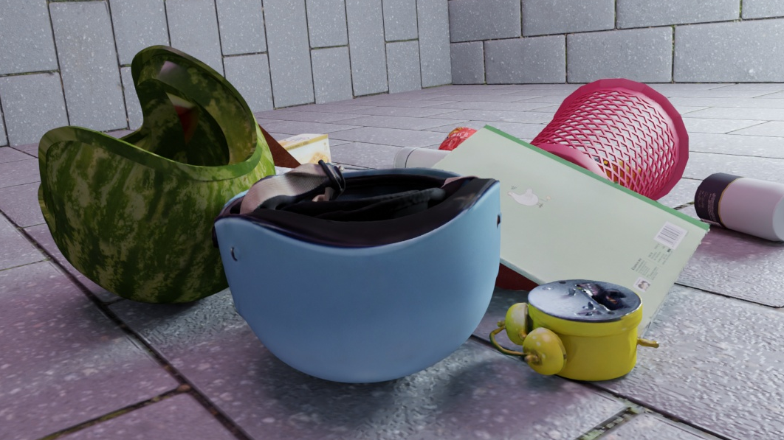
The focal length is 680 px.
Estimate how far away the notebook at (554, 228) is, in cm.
65.7
